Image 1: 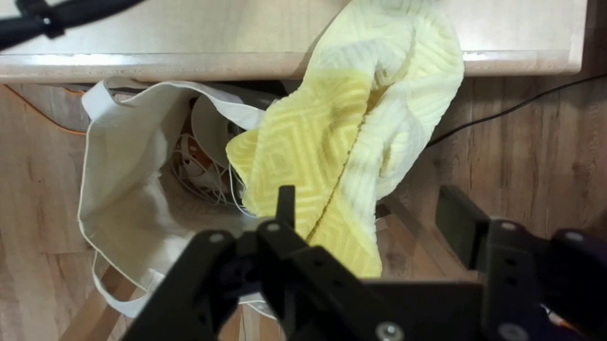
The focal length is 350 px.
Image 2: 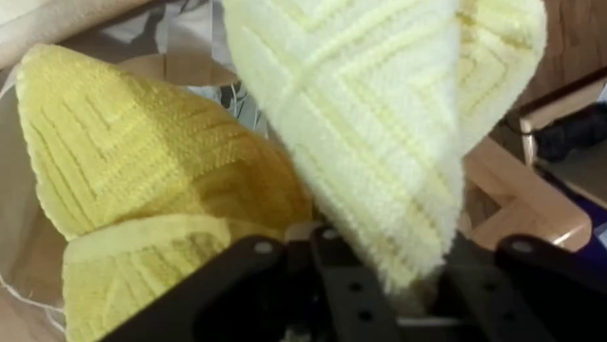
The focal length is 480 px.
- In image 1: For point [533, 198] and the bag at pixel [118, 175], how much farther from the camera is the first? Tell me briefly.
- Roughly 88 cm.
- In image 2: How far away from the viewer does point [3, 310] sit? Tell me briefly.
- 125 cm.
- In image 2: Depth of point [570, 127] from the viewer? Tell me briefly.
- About 127 cm from the camera.
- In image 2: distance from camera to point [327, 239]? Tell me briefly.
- Approximately 13 cm.
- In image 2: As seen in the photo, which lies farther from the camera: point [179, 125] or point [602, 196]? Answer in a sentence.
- Point [602, 196] is farther.
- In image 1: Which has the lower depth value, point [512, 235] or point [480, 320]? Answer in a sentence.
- Point [480, 320] is in front.
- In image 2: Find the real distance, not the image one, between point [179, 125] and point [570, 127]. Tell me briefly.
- Roughly 133 cm.
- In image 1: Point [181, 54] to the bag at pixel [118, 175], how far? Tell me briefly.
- Close to 15 cm.
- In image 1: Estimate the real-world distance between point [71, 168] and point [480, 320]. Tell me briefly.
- Straight line: 127 cm.
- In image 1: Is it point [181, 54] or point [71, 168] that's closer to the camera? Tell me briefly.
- Closer: point [181, 54]
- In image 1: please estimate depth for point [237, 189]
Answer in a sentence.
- Its depth is about 59 cm.
